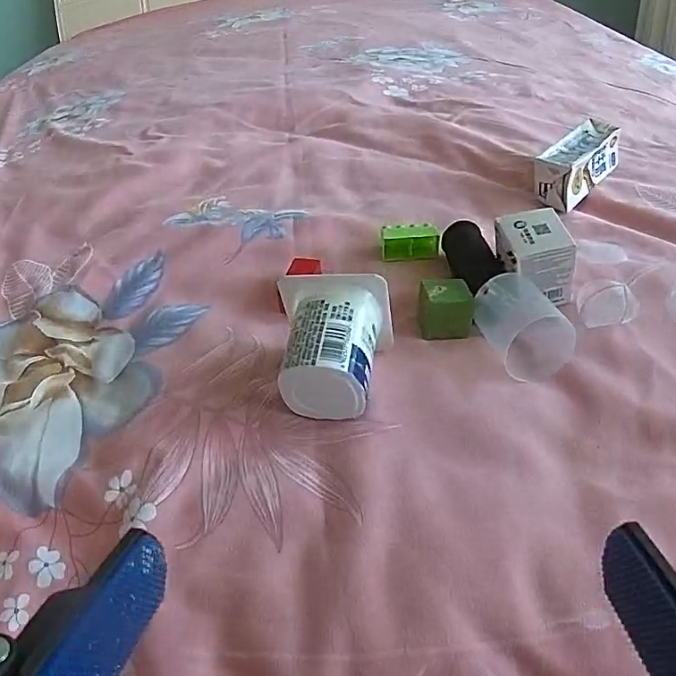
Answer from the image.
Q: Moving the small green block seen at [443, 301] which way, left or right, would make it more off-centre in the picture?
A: right
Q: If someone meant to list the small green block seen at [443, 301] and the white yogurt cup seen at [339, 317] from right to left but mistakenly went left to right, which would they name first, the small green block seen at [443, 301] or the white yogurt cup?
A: the white yogurt cup
